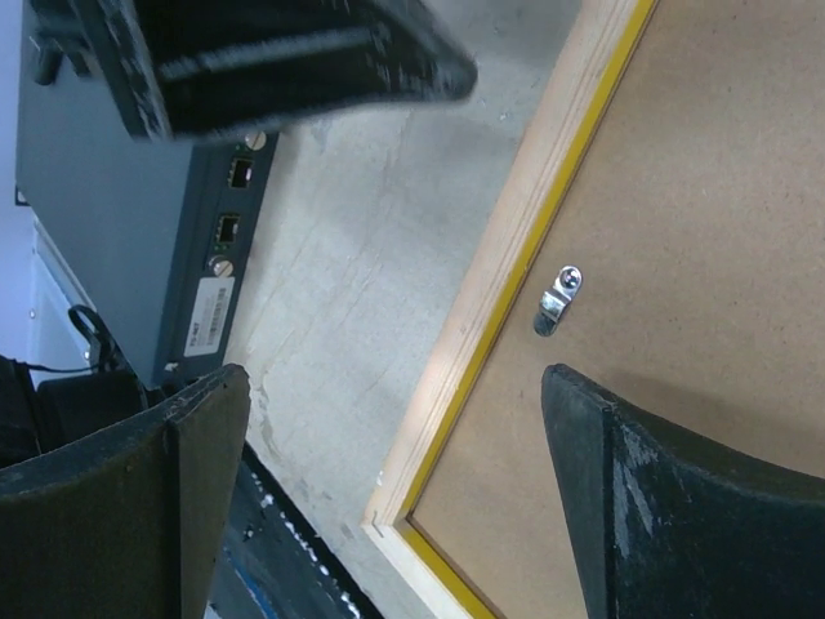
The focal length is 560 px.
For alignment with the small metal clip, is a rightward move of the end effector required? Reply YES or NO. YES
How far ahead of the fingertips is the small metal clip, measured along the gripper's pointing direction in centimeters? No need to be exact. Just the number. 3
